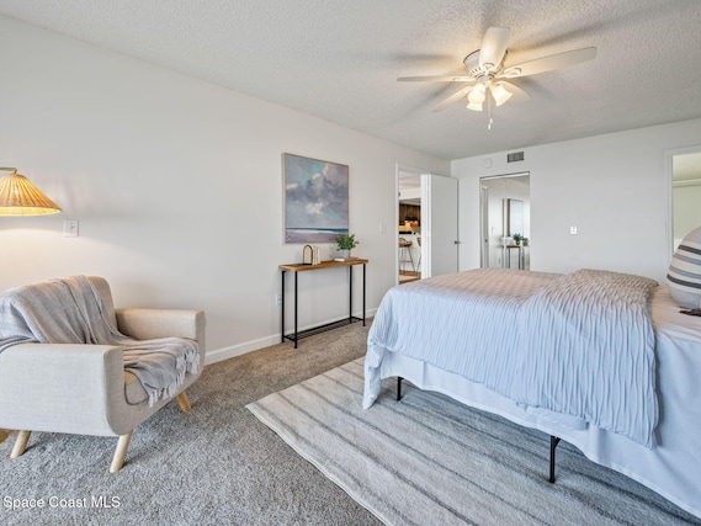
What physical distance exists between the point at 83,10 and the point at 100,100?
52 cm

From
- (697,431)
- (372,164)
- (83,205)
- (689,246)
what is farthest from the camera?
(372,164)

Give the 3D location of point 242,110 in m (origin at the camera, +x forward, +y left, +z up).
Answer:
(2.89, 0.98, 1.38)

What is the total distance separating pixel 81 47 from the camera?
83.1 inches

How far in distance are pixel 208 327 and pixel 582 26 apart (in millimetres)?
3390

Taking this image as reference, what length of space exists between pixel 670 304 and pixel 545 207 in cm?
322

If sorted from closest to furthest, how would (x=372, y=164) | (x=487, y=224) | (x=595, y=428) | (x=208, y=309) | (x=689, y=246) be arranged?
1. (x=595, y=428)
2. (x=689, y=246)
3. (x=208, y=309)
4. (x=372, y=164)
5. (x=487, y=224)

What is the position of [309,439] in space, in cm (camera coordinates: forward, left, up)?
(173, 22, -95)

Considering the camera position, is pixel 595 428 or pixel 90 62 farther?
pixel 90 62

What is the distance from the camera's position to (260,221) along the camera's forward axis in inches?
121

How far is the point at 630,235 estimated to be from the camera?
3933 millimetres

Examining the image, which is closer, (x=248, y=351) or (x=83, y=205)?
(x=83, y=205)

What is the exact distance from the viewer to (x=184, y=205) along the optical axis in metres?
2.59

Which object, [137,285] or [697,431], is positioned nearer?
[697,431]

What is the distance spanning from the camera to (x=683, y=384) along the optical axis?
1159mm

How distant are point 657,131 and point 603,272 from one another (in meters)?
2.73

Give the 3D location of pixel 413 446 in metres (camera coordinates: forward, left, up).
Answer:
(1.68, -0.32, -0.95)

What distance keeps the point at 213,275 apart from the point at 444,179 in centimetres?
374

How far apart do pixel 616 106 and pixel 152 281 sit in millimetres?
4494

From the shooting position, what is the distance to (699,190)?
21.8 ft

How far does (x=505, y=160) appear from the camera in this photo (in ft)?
15.9

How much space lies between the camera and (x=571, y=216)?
433 centimetres

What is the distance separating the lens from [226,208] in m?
2.84
